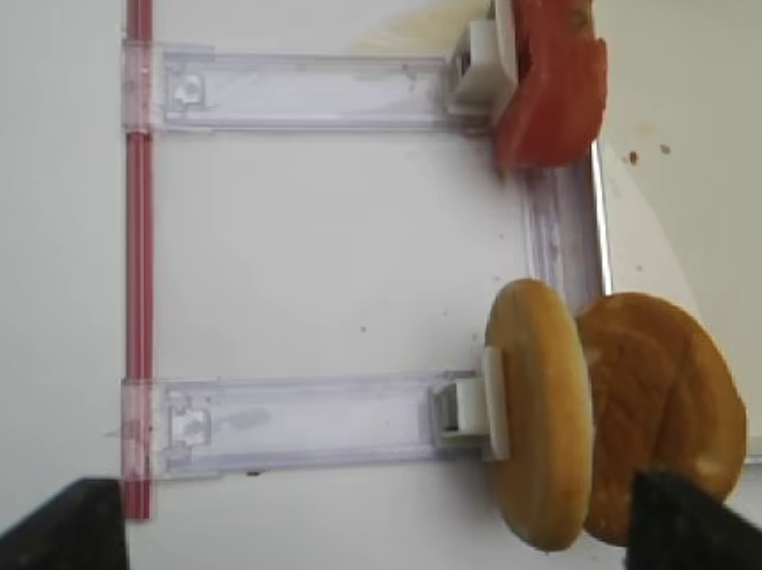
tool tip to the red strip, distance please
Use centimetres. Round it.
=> 24
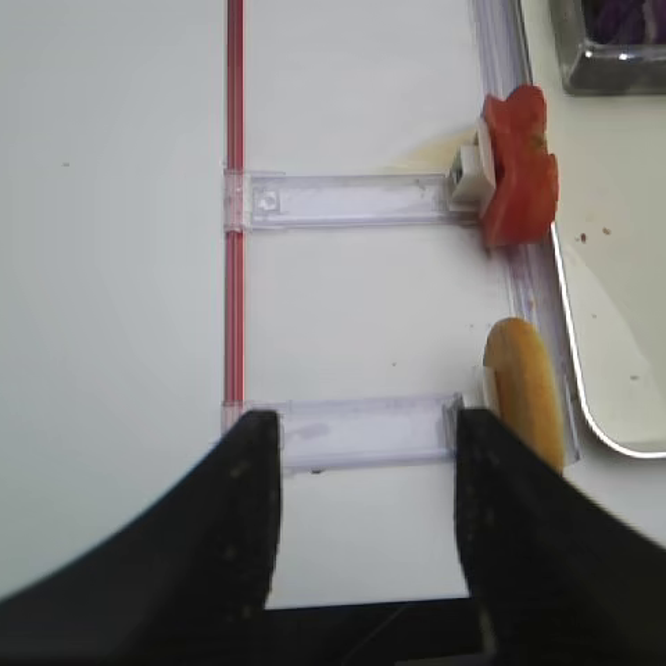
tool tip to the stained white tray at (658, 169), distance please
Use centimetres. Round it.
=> 37
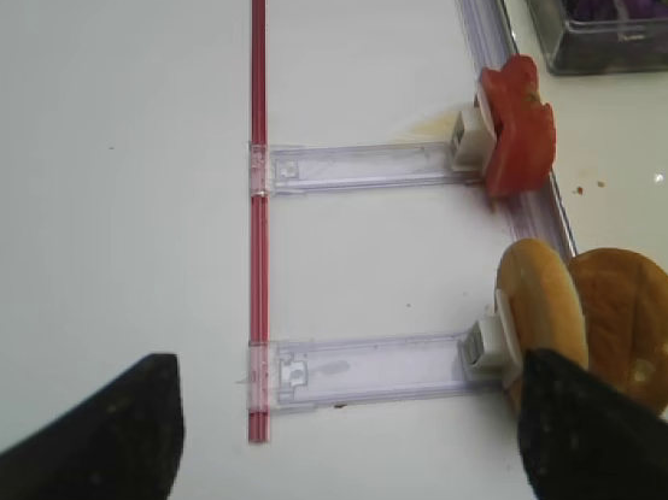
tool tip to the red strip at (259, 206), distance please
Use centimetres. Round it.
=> 27
